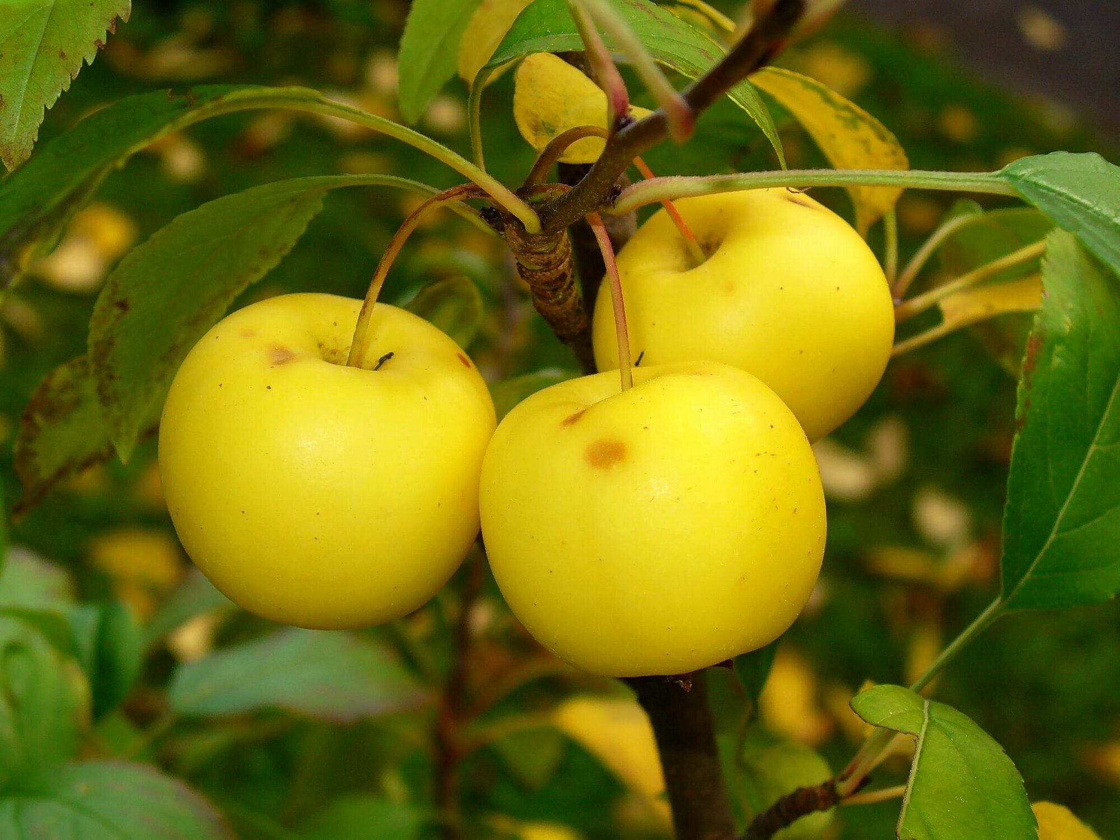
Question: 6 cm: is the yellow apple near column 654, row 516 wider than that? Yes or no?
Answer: No

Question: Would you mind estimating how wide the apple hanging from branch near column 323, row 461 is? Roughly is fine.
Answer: 4 cm

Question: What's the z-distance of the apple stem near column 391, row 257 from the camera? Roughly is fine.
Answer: 20 cm

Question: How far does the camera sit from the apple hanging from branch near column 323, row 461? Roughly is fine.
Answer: 19 cm

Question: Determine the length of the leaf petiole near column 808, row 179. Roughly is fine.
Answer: 4 cm

